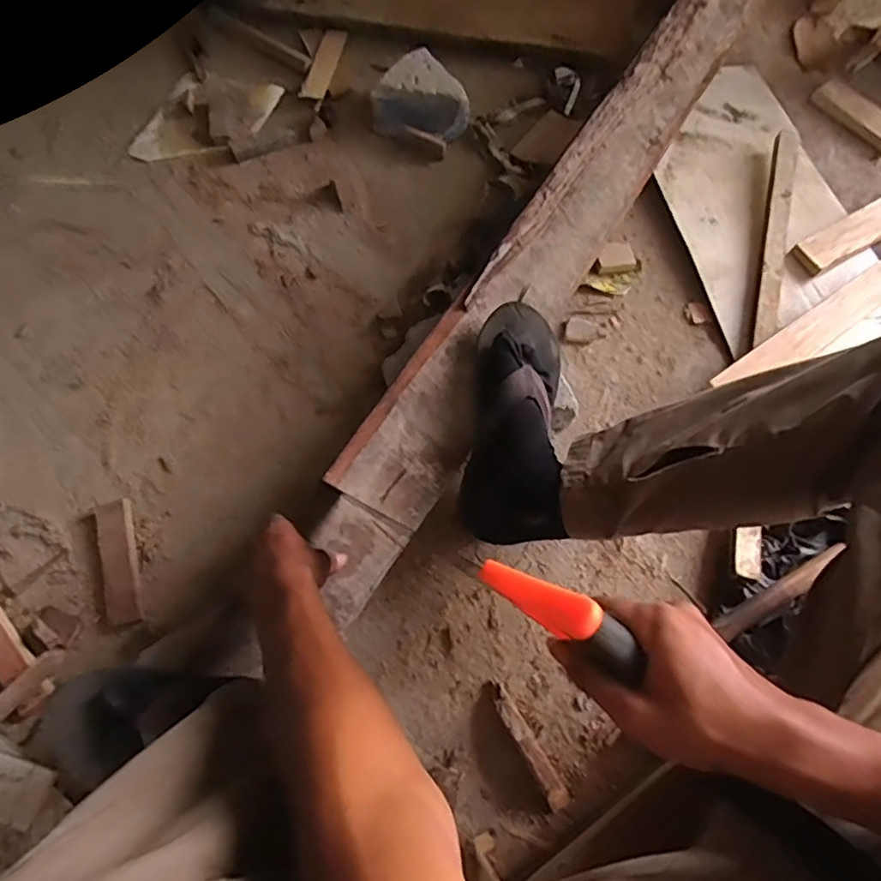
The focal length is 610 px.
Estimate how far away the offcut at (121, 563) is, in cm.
72.5
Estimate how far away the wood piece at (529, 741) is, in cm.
65.3
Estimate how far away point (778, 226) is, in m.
0.871
